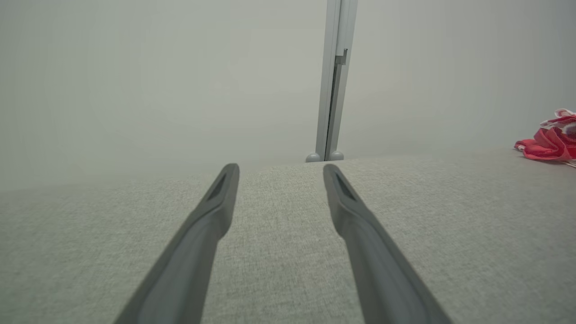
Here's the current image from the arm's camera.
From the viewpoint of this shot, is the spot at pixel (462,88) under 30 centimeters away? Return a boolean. false
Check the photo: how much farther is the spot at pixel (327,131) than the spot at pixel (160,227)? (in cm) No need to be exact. around 42 centimeters
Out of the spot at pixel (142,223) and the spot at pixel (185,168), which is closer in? the spot at pixel (142,223)
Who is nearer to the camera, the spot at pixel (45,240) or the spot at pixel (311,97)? the spot at pixel (45,240)
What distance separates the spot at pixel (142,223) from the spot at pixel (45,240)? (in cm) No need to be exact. around 7 centimeters
